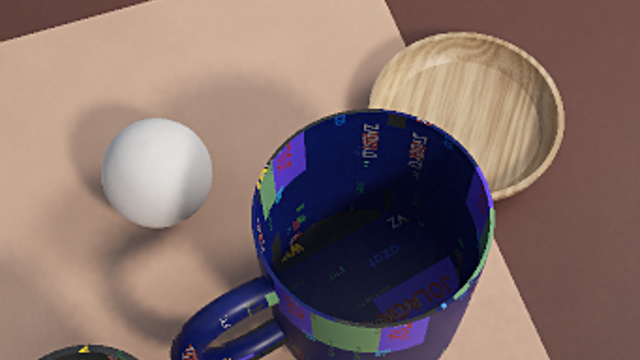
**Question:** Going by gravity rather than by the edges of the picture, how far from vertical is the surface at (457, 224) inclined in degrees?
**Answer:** 2

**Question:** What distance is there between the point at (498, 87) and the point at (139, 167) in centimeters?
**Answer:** 14.7

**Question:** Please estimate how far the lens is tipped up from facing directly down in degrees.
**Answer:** 27

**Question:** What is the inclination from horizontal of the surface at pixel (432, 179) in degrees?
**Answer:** 88

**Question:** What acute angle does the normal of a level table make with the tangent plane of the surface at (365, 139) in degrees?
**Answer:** 1

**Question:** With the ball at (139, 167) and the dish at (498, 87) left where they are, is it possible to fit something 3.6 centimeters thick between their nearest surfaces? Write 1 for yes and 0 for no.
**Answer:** 1

